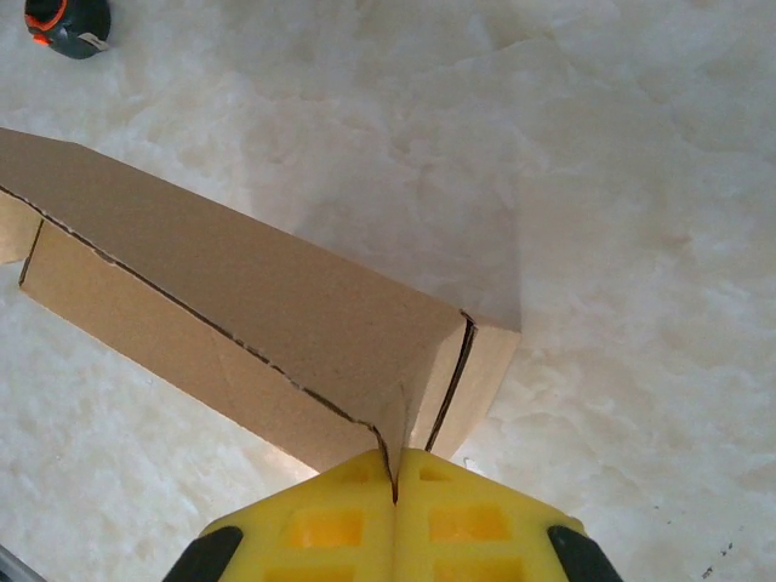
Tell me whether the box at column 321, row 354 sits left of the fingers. Yes
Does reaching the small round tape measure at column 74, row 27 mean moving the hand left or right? Left
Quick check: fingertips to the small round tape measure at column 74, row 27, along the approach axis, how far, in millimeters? 326 mm
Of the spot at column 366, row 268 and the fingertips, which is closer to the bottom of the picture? The fingertips
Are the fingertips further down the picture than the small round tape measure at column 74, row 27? Yes
